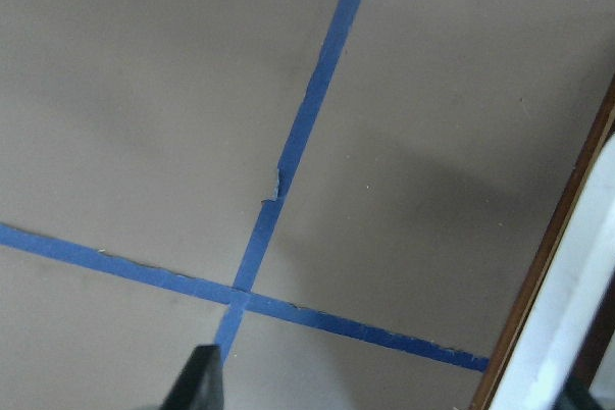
Is the handle near (603, 270) less than 4 centimetres away from the gripper tips or not? (yes/no)
=> No
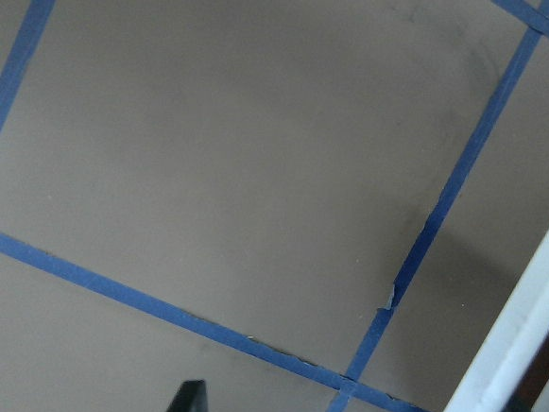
Is the handle near (529, 322) less than 3.1 centimetres away from the gripper tips or not? (yes/no)
=> No
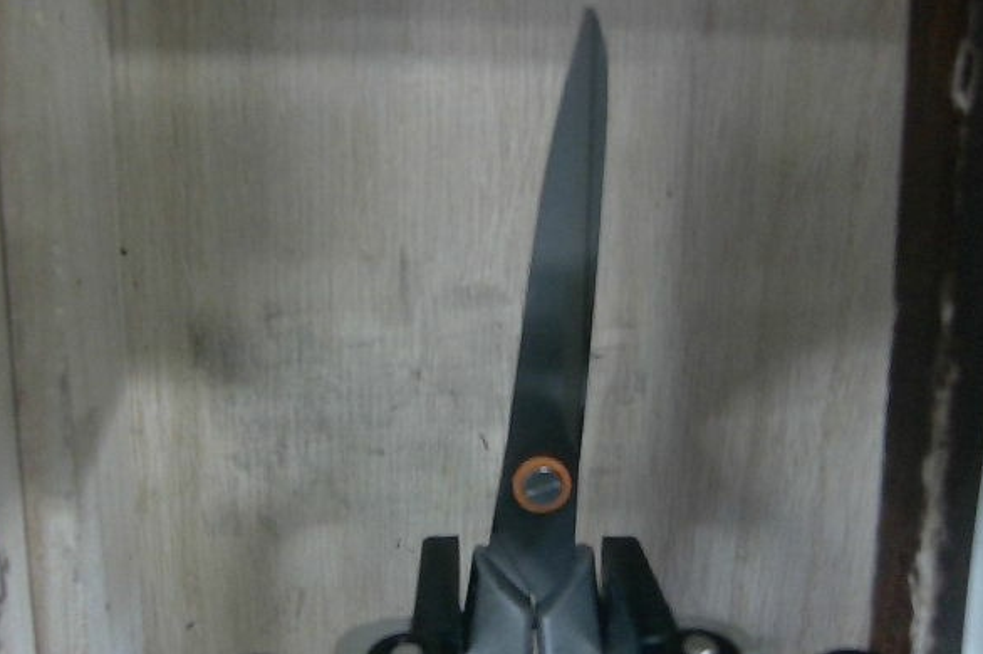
Is the scissors near (562, 337) less than 10 centimetres away from the gripper tips or not? (yes/no)
=> Yes
